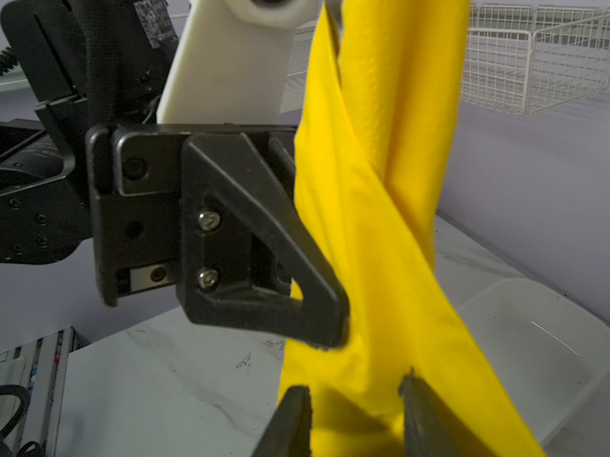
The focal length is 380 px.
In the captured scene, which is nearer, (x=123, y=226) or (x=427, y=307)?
(x=427, y=307)

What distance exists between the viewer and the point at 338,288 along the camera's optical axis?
3.92 inches

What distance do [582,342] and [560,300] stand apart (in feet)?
0.181

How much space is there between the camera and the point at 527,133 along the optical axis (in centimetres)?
56.9

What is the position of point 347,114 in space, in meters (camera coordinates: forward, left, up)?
(0.083, -0.010, 0.024)

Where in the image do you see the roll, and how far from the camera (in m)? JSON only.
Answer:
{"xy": [381, 208], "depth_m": 0.086}

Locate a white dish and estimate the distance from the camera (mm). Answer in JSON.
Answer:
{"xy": [539, 349], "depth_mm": 509}

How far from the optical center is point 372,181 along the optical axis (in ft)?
0.275

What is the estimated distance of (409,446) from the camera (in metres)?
0.085

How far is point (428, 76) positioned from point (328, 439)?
93mm

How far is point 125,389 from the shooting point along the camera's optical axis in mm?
602

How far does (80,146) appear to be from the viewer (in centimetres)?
21.3

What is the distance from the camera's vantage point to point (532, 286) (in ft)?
1.716

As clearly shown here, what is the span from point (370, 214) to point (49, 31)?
17.9 cm

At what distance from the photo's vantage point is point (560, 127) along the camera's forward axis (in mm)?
511

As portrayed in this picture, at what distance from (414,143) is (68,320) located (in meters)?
0.795

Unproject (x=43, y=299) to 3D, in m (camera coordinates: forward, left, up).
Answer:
(0.701, 0.422, -0.103)

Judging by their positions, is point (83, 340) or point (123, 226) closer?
point (123, 226)

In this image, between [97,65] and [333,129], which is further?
[97,65]
